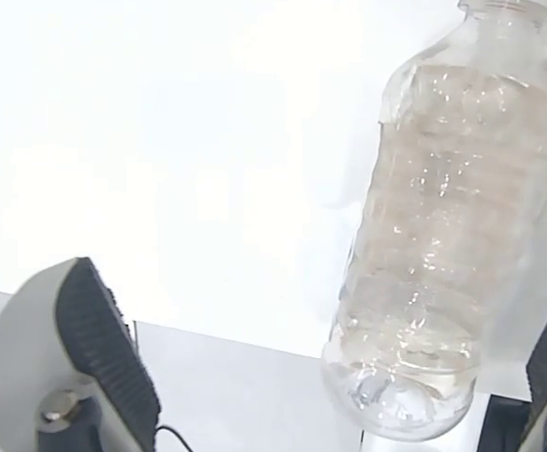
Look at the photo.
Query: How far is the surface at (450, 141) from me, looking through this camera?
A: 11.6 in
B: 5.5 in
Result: B
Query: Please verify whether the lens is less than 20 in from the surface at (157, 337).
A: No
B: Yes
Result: A
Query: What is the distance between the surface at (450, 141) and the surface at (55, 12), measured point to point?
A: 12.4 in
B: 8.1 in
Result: B
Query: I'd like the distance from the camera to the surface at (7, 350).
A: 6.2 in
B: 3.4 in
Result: B
